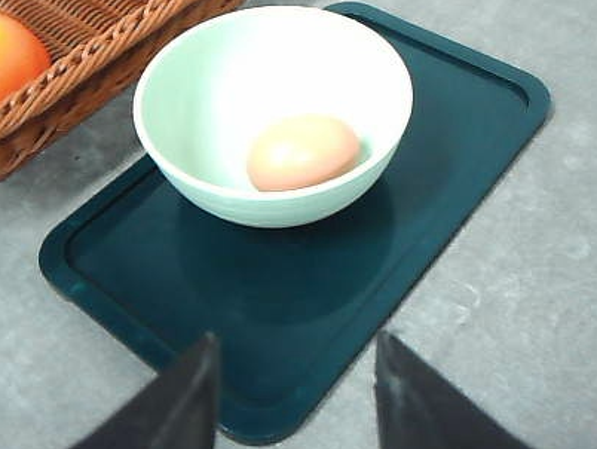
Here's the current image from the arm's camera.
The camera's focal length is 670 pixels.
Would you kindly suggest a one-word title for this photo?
Egg
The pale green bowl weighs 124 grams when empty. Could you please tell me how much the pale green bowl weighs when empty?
124 grams
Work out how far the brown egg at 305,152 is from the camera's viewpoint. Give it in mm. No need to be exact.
319 millimetres
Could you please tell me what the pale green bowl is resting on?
A dark teal tray
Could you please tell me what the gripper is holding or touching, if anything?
The gripper isn't holding or touching anything.
